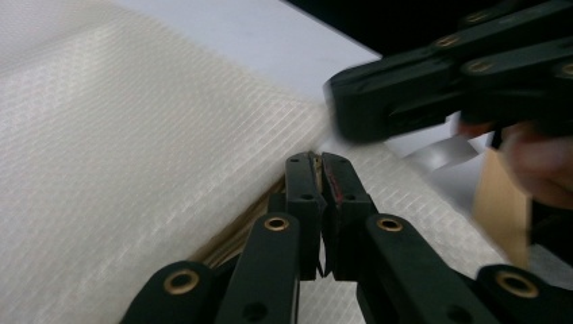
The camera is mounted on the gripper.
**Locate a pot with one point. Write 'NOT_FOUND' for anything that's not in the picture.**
NOT_FOUND

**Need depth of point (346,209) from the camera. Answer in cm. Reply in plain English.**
Point (346,209) has a depth from the camera of 7.2 centimeters.

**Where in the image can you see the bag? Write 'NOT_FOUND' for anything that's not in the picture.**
(134,147)

